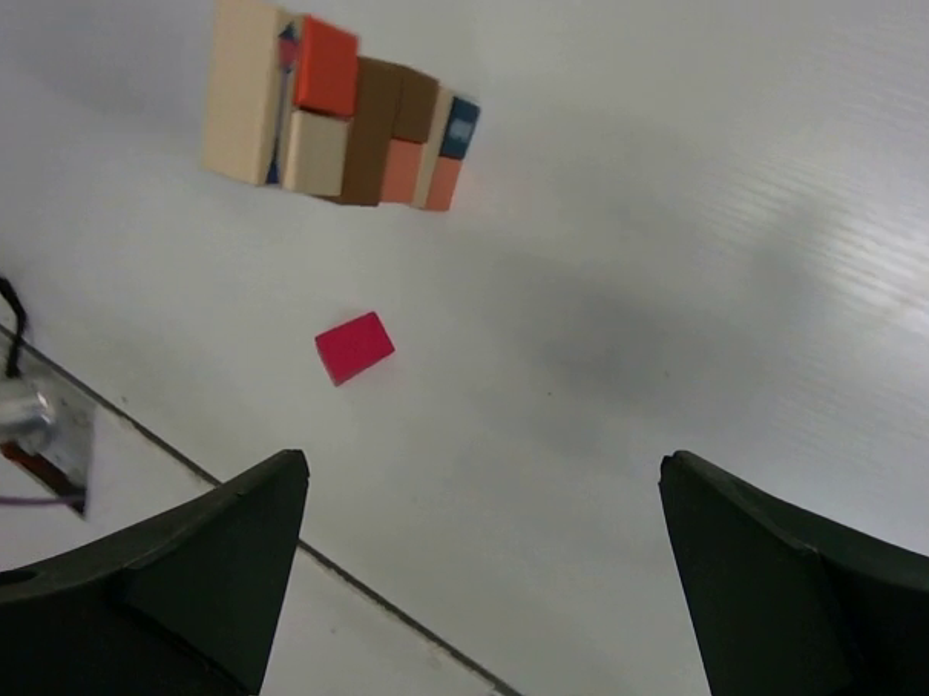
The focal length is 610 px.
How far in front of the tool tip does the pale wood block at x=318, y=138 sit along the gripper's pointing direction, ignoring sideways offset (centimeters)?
14.0 centimeters
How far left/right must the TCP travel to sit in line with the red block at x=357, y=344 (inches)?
left 3.2 inches
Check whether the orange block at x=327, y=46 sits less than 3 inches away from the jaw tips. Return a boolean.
false
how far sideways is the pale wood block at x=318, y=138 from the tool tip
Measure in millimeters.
left 64 millimeters
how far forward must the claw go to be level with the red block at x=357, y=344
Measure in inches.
7.2 inches
